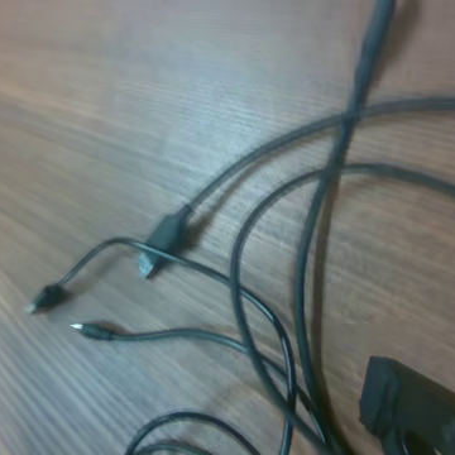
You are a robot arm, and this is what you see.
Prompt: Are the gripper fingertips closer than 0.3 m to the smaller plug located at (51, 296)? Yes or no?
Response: Yes

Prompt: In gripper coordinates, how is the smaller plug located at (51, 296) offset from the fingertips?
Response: 0.080 m to the left, 0.077 m down and 0.145 m forward

